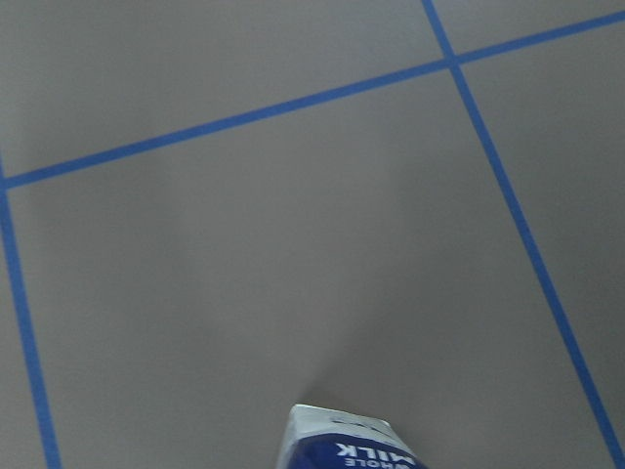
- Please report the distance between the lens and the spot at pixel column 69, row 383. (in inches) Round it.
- 13in, roughly.
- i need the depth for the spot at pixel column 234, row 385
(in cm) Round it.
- Somewhere near 34cm.
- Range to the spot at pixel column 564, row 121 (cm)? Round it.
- The depth is 41cm.
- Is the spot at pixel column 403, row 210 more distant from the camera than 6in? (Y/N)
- Y
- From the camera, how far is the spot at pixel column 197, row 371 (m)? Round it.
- Roughly 0.34m from the viewpoint.
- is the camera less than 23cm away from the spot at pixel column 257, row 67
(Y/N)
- N
